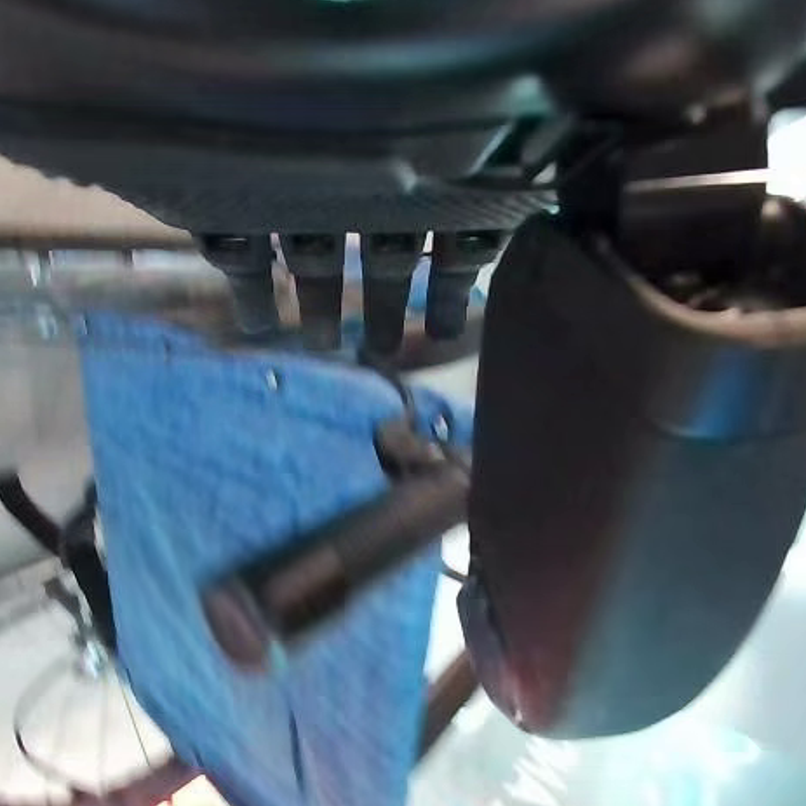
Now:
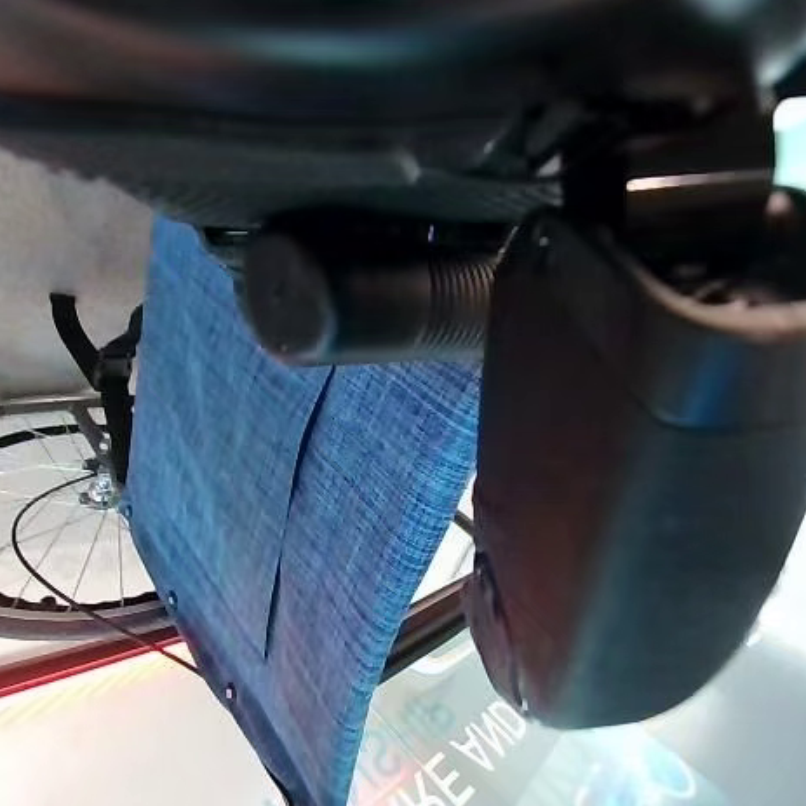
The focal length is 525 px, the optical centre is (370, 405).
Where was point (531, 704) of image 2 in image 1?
on the gripper
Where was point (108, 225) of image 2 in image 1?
[36, 396]
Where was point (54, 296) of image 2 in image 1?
out of view
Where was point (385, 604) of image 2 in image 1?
[396, 721]
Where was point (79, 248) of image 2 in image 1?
[12, 426]
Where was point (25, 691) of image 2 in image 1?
out of view
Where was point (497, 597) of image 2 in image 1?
on the gripper
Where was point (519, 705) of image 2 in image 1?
on the gripper
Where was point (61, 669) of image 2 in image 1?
out of view
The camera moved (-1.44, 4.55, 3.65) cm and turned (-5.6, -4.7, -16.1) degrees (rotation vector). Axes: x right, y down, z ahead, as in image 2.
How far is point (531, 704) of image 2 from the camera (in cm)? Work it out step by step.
In image 1: it moves with the camera, so can't triangulate
Estimated depth: about 6.8 cm
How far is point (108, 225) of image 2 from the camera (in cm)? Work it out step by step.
In image 1: (36, 396)
Lens distortion: small
With the camera's turn undone = (36, 396) rotated by (5.6, 4.7, 16.1) degrees = (111, 263)
Shift in y = 263 - 225 = 38 px
Pixels from centre = 263 - 405 = -142 px
Depth = (focal length * move down - pixels from centre * move ahead) / shift = (525 * 4.55 - (-142) * 3.65) / 38 = (2388.75 - (-518.3)) / 38 = 2907.05 / 38 = 76.5 cm
